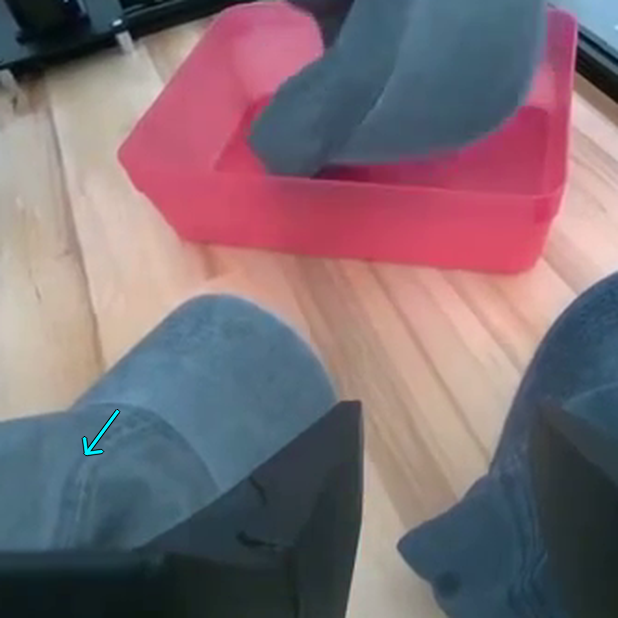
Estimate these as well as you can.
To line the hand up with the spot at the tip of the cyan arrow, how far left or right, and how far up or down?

Left: 13.3 centimeters, down: 7.5 centimeters.

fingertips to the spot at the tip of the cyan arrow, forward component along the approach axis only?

~10.7 centimeters.

